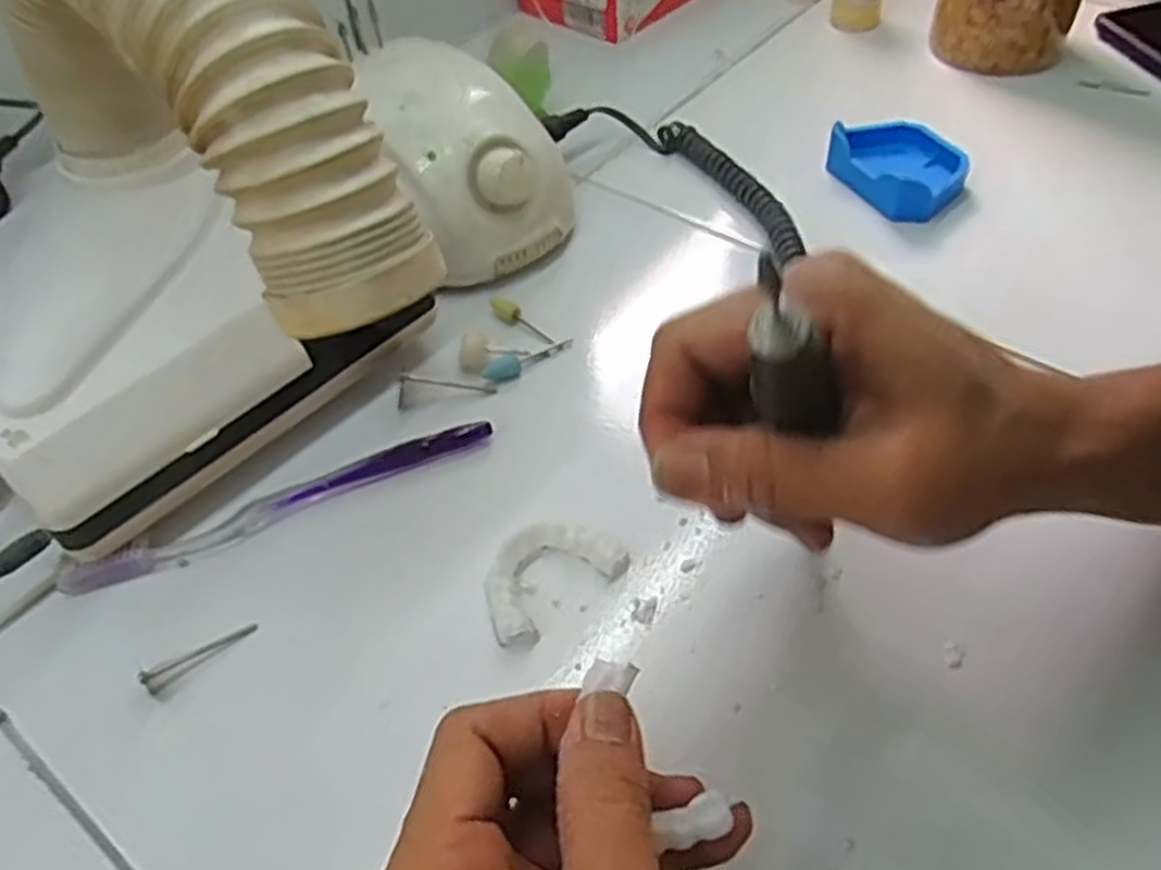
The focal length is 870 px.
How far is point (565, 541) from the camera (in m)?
0.341
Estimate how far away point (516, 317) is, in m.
0.444
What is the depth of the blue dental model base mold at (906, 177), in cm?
51.0
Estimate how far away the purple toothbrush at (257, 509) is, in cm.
37.8
